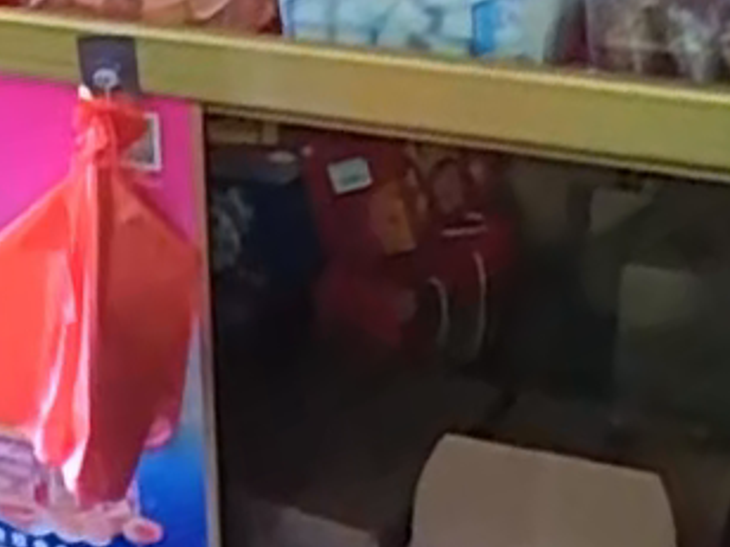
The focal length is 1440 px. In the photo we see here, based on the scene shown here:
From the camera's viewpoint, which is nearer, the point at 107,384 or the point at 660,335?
the point at 107,384

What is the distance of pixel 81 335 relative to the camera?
1475mm

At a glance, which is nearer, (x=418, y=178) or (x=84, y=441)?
(x=84, y=441)

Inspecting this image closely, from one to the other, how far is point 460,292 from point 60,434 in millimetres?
933

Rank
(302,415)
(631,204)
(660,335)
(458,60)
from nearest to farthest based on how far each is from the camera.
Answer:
1. (458,60)
2. (302,415)
3. (660,335)
4. (631,204)

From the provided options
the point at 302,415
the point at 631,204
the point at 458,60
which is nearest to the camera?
the point at 458,60

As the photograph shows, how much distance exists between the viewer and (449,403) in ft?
7.197

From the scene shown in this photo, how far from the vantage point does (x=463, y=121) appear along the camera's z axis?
1372mm

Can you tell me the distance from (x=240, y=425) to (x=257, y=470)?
2.82 inches

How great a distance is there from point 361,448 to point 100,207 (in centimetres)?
79.4

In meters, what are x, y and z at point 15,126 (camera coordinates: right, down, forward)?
(-0.368, -0.155, 1.504)

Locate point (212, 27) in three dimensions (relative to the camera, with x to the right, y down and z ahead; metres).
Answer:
(-0.152, -0.245, 1.430)

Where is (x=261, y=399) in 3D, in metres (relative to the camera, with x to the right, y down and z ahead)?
(-0.150, 0.183, 2.089)

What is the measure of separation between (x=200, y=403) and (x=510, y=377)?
29.61 inches

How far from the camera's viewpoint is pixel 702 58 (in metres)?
1.342

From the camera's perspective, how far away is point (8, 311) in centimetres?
147.4

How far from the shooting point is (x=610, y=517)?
154.2 centimetres

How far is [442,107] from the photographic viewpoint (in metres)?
1.358

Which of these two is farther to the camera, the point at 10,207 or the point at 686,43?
the point at 10,207

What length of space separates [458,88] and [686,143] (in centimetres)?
21.0

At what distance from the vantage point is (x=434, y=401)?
7.143ft

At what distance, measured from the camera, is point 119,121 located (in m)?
1.439

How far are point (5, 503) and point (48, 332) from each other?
32.6 cm
